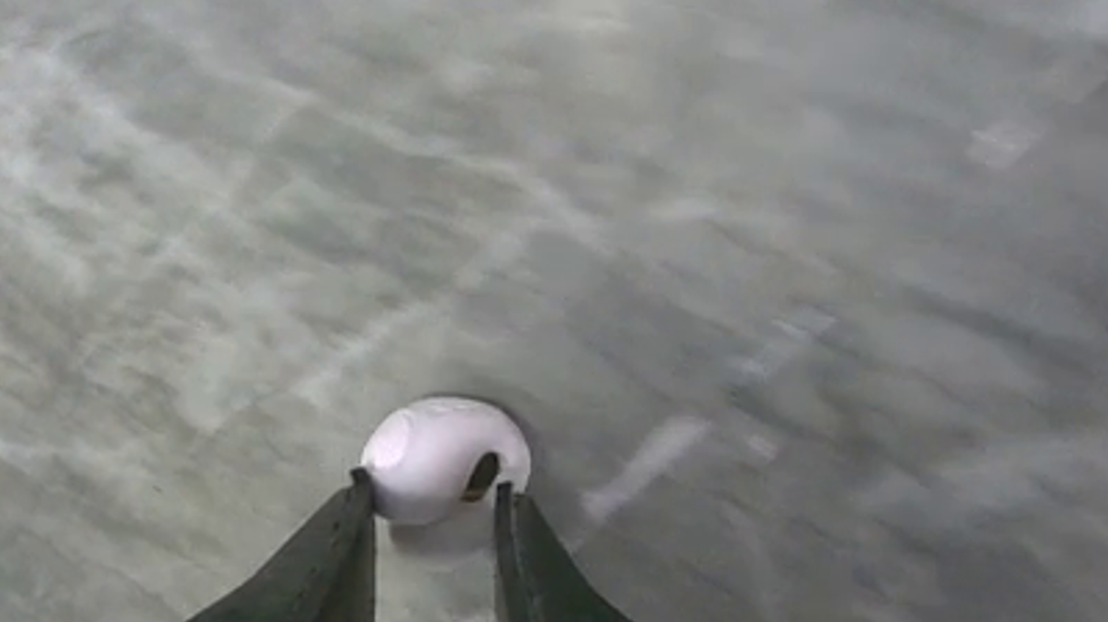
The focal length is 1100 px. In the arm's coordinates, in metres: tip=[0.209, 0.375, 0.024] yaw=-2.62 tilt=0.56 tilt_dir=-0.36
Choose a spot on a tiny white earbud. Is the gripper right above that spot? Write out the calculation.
Tiny white earbud: pixel (437, 456)
Where the gripper would land: (441, 505)
Gap right in the picture ~ 0.000 m
Gap up in the picture ~ 0.007 m
Picture right, in the arm's axes = (cos(yaw), sin(yaw)) = (cos(-2.62), sin(-2.62)) = (-0.867, -0.498)
Picture up, in the arm's axes = (-sin(yaw), cos(yaw)) = (0.498, -0.867)
Move = gap right * picture right + gap up * picture up = 0.000 * (-0.867, -0.498) + 0.007 * (0.498, -0.867) = (0.003, -0.006) m
New position = tip + move = (0.209, 0.375) + (0.003, -0.006) = (0.212, 0.369) m
Length of the move = sqrt(0.003**2 + (-0.006)**2) = 0.007 m
Lined up (within 0.02 m)? 0.007 < 0.02, so yes
